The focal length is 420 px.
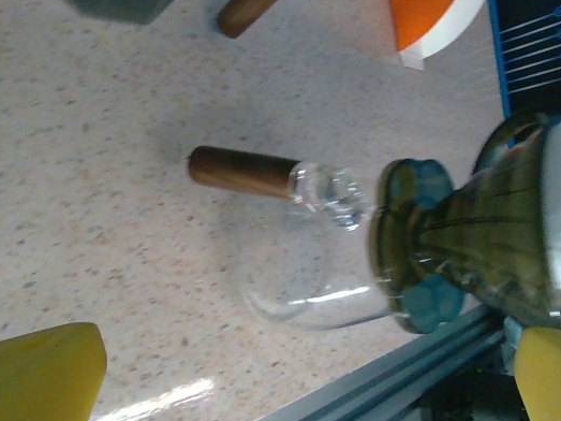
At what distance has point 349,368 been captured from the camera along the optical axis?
0.344 metres

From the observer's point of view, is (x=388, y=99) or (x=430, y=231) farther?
(x=388, y=99)

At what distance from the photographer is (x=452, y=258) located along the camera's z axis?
192 millimetres

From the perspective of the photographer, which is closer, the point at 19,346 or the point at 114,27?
the point at 19,346

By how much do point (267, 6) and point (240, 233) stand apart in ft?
0.470

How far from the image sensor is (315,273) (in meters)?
0.328

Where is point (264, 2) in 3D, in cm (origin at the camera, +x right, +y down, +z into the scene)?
(-0.9, -12.1, 24.0)

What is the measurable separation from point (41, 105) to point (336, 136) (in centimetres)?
22.7

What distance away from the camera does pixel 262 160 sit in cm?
20.8

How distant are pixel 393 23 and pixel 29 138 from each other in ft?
1.269

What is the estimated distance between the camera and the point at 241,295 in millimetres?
280

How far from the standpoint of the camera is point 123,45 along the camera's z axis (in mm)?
240

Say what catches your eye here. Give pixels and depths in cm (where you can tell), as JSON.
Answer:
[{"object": "wooden handle", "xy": [240, 168], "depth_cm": 21.0}, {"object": "clear glass server", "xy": [303, 286]}, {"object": "dripper", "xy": [474, 229], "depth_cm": 17.5}]

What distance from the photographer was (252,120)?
0.984 feet

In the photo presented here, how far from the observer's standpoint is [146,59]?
24.9cm

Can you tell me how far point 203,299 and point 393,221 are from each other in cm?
12.7

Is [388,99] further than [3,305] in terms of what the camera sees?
Yes

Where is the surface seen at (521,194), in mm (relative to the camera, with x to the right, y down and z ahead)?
(90, -6, 150)
